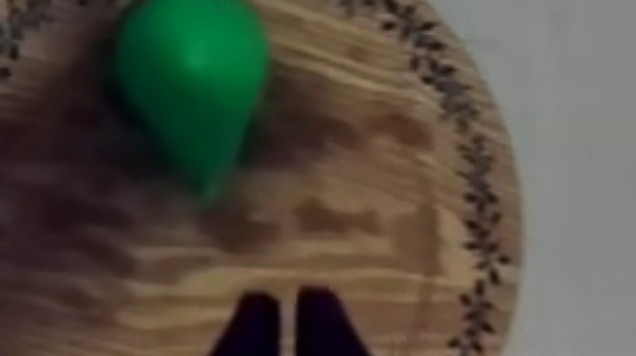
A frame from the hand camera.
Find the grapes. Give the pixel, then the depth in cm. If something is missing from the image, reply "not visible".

not visible

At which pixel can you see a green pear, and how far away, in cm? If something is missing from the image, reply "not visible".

(x=192, y=76), 29.5 cm

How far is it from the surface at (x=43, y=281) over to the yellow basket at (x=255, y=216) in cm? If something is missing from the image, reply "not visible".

not visible

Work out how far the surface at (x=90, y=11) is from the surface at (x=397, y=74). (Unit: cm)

14.7

